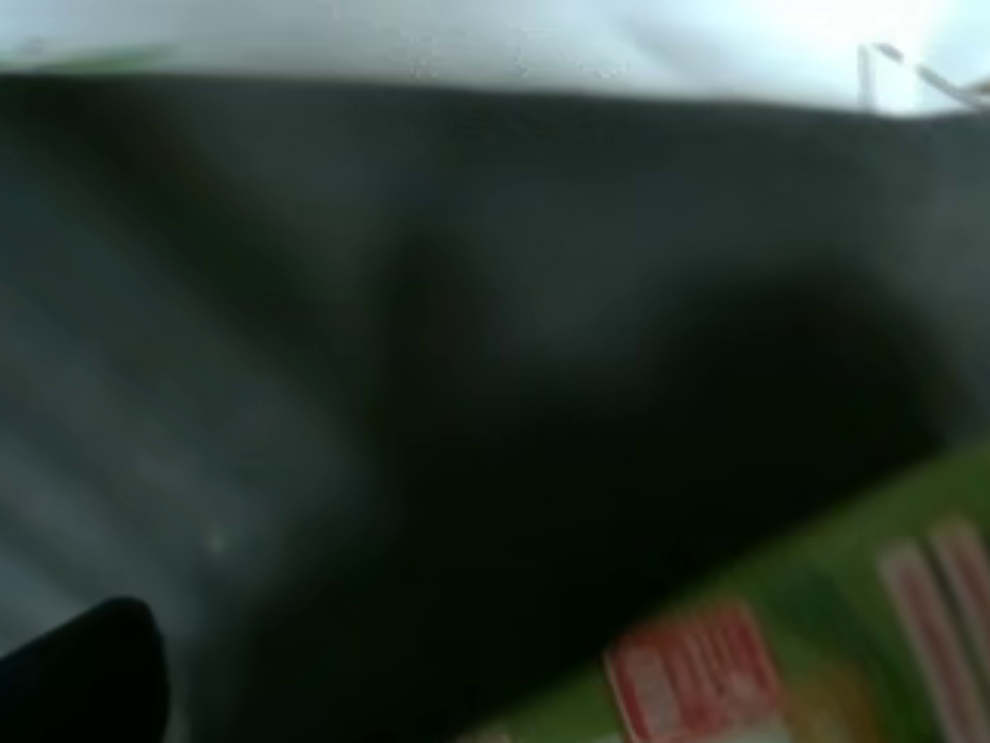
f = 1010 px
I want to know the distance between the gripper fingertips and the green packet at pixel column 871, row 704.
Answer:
23 mm
